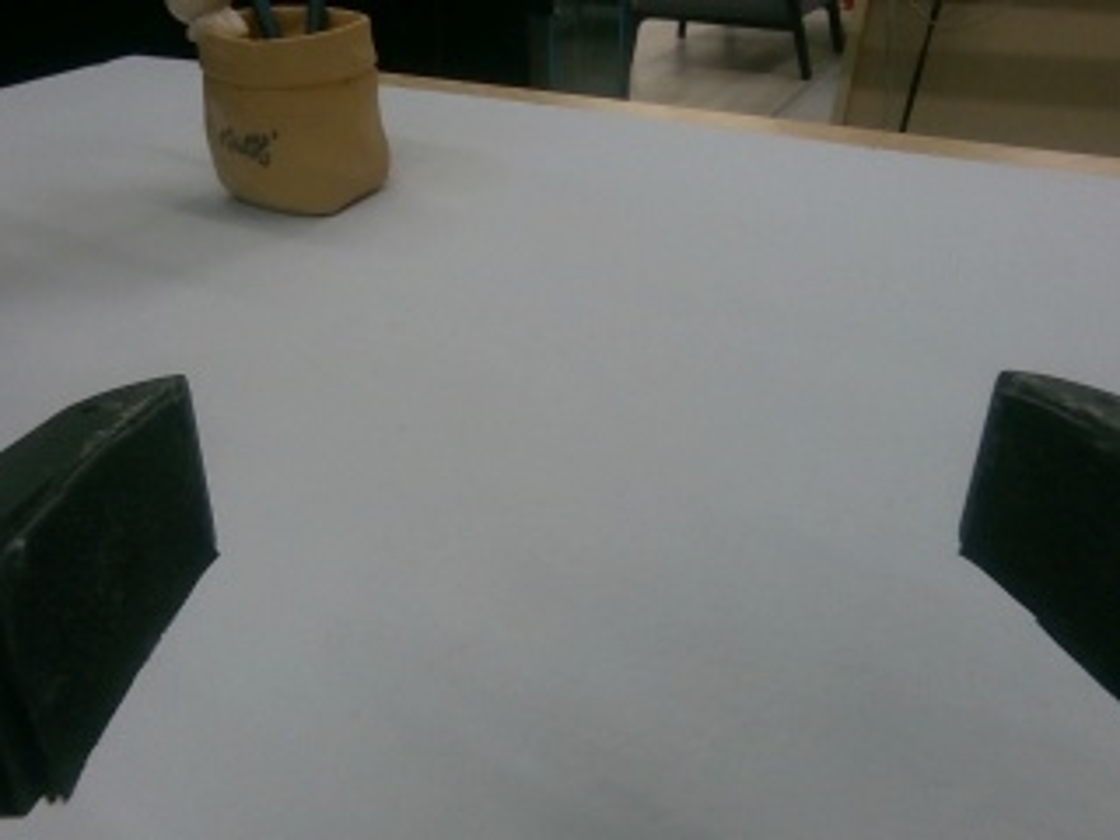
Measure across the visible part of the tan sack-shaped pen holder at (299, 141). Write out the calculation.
Real size ≈ 7.5 cm
Edge pixels: (209, 120), (376, 102)
Apparent size = √((376 - 209)² + (120 - 102)²) = 168 px
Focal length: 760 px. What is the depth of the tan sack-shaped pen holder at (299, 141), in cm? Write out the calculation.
Depth = focal length × real size / apparent size = 760 × 7.5 / 168 = 33.9 cm
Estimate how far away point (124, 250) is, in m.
0.334
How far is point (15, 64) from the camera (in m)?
1.129
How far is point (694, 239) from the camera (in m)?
0.322
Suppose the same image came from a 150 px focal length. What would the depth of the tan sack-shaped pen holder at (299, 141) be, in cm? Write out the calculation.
Depth = focal length × real size / apparent size = 150 × 7.5 / 168 = 6.7 cm
